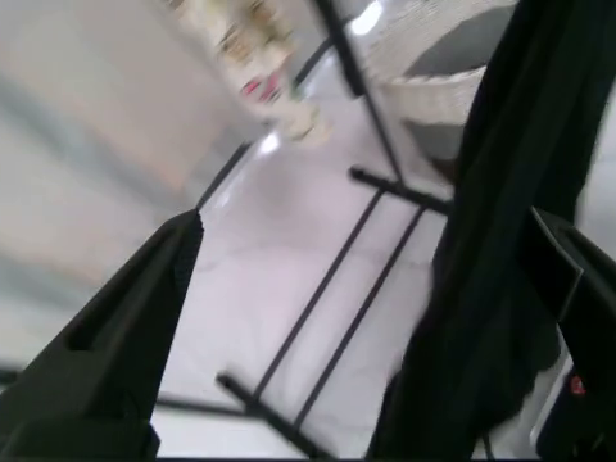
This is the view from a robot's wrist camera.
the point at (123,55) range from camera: 46.3 inches
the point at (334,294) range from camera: 46.2 inches
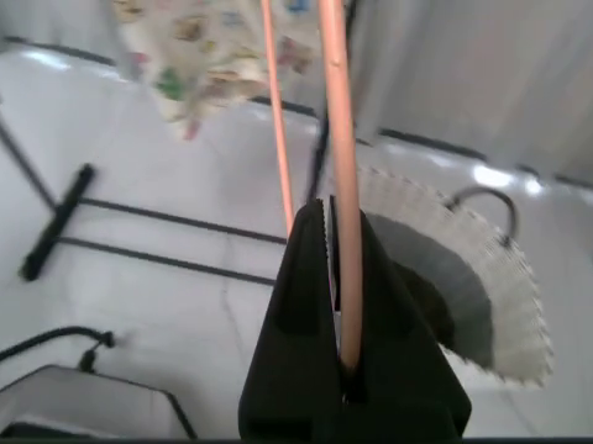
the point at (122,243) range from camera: 47.3 inches
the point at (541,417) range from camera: 42.0 inches
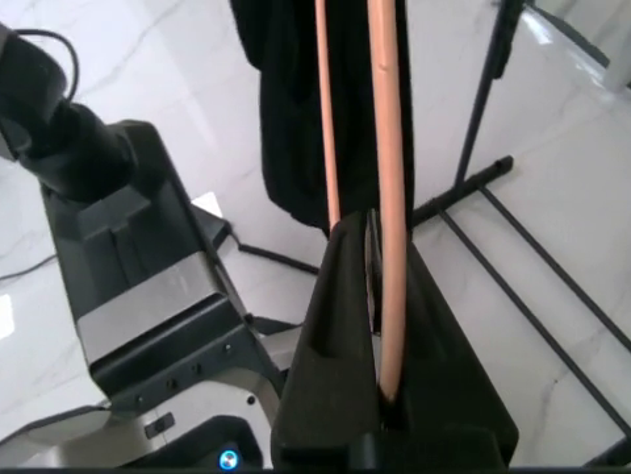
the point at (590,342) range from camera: 39.7 inches
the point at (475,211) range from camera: 47.8 inches
